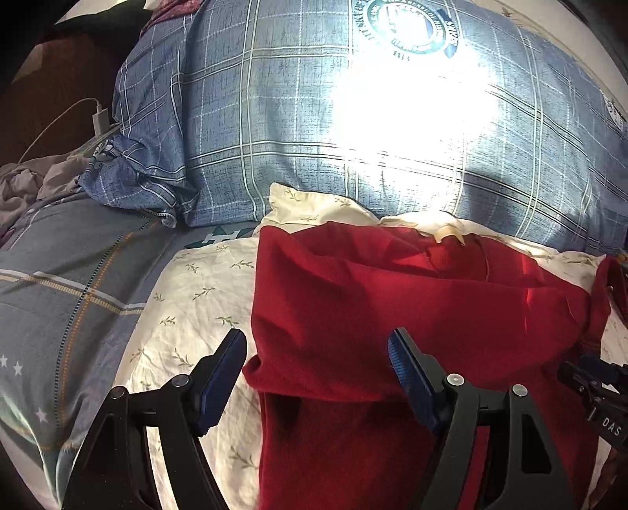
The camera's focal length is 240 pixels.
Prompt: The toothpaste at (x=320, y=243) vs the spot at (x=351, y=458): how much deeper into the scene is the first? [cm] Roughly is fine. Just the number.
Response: not visible

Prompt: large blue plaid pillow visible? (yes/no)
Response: yes

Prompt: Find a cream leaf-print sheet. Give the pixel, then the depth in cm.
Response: (x=184, y=306), 22 centimetres

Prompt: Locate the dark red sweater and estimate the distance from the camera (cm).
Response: (x=392, y=306), 20 centimetres

